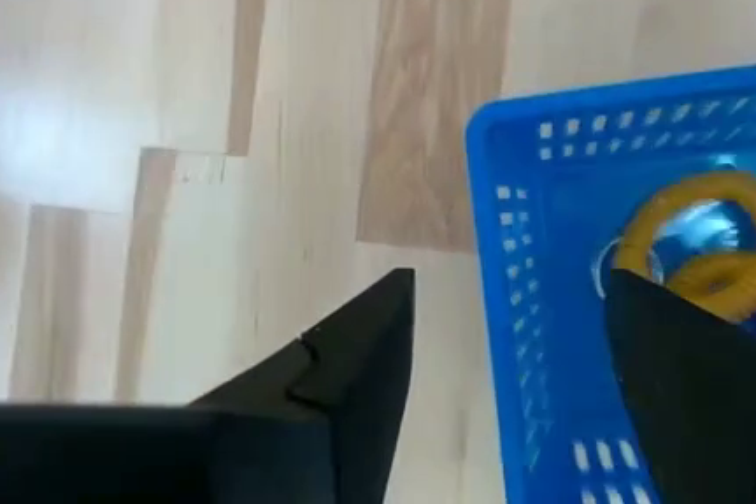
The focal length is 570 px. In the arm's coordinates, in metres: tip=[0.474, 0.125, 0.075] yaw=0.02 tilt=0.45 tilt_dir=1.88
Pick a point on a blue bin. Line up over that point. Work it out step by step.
Blue bin: pixel (574, 153)
Going straight down, the gripper lands at: (516, 281)
Error right in the image ≈ 0.017 m
Error up in the image ≈ 0.037 m
Image right, in the arm's axes = (cos(yaw), sin(yaw)) = (cos(0.02), sin(0.02)) = (1.000, 0.020)
Image up, in the arm's axes = (-sin(yaw), cos(yaw)) = (-0.020, 1.000)
Move = error right · image right + error up · image up = 0.017 · (1.000, 0.020) + 0.037 · (-0.020, 1.000) = (0.016, 0.037) m
Goal = tip + move = (0.474, 0.125) + (0.016, 0.037) = (0.490, 0.162) m
Distance to move = √(0.016² + 0.037²) = 0.040 m
Lined up to begin with (within 0.02 m)? 0.040 ≥ 0.02, so no
